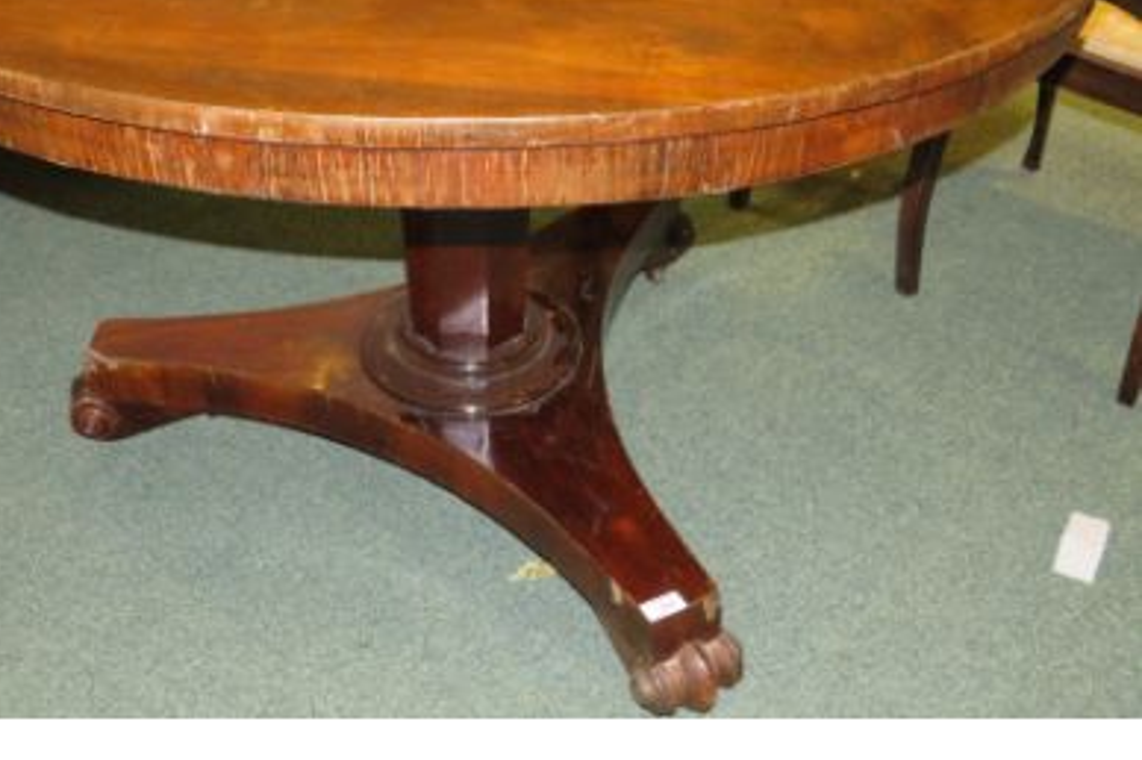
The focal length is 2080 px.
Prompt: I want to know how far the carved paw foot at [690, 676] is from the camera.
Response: 2.01 metres

